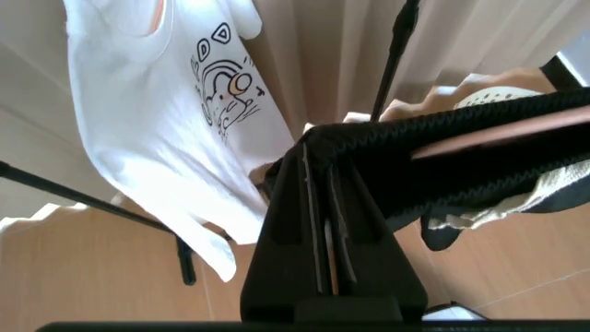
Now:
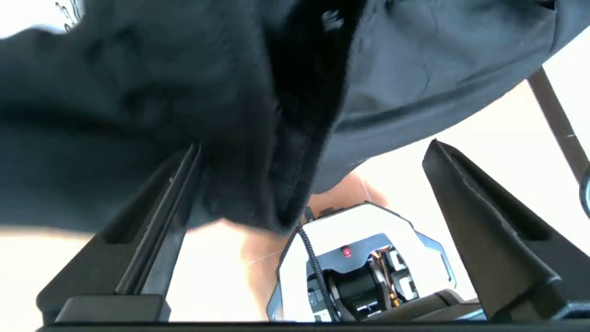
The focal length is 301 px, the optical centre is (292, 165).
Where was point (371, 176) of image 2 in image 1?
[446, 270]
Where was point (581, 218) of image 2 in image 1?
out of view
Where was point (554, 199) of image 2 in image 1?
out of view
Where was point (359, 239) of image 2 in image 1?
out of view
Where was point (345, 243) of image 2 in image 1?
out of view
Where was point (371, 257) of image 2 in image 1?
out of view
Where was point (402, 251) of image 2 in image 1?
out of view
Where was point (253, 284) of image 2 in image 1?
out of view
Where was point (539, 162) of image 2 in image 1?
out of view
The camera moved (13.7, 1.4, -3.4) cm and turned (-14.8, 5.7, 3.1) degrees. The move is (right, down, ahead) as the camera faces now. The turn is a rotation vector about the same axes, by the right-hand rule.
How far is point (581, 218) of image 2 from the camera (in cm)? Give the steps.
In image 1: out of view, so can't triangulate
Estimated depth ≈ 117.2 cm
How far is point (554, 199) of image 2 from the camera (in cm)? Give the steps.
In image 1: out of view, so can't triangulate
Estimated depth ≈ 118.7 cm
